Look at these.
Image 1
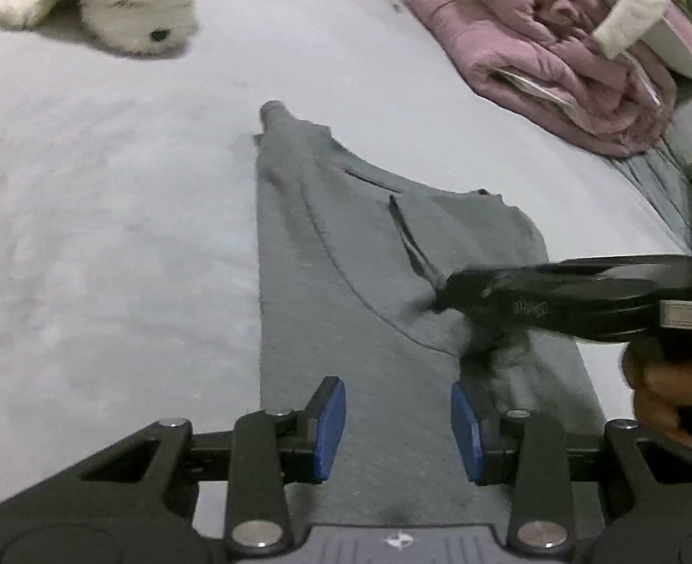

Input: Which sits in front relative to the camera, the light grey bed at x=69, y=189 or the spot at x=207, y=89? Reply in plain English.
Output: It's the light grey bed at x=69, y=189.
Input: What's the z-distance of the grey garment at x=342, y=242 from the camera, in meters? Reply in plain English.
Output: 0.315 meters or so.
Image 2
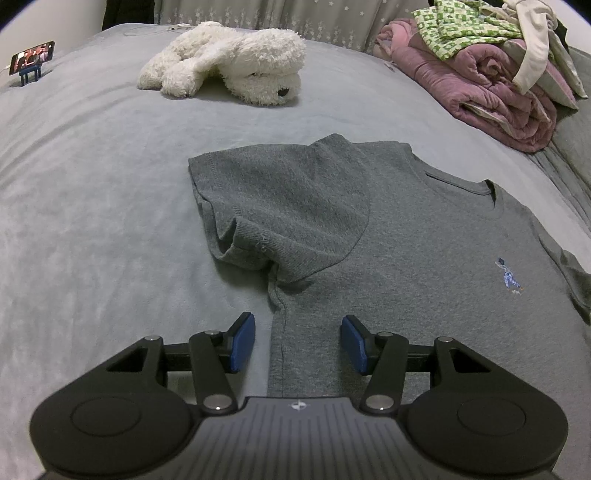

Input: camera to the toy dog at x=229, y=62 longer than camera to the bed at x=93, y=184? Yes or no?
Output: Yes
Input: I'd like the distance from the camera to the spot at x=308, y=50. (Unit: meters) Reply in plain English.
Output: The depth is 0.747 meters.
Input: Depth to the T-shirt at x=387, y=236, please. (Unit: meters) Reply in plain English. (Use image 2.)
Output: Approximately 0.227 meters.
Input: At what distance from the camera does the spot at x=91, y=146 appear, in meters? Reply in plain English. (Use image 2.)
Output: Estimated at 0.220 meters.
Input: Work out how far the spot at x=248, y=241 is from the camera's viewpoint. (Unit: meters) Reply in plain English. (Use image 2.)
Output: Depth: 0.154 meters.
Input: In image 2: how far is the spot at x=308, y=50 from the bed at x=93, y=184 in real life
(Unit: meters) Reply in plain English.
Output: That's roughly 0.872 meters.
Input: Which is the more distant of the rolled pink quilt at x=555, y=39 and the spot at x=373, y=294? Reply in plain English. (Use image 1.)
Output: I'd go with the rolled pink quilt at x=555, y=39.
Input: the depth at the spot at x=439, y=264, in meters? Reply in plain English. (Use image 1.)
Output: Around 0.337 meters.
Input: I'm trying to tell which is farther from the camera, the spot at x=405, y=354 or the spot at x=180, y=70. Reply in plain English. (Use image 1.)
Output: The spot at x=180, y=70 lies farther out.
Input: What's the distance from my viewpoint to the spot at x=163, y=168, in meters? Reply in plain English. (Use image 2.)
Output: Close to 0.222 meters.
